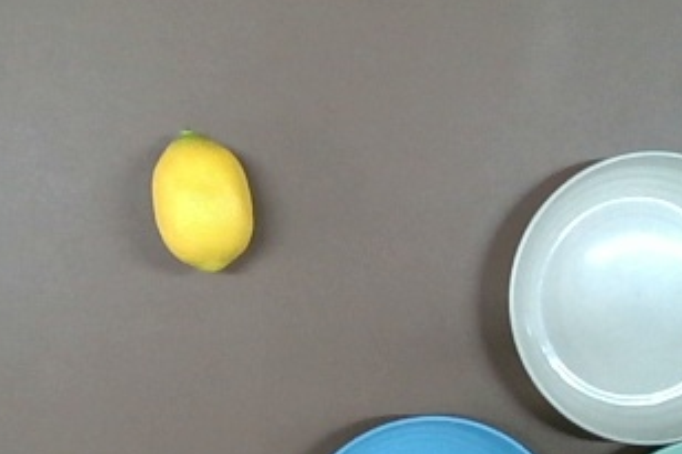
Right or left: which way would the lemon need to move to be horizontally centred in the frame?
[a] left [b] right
[b] right

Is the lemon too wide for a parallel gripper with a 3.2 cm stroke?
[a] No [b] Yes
[b] Yes

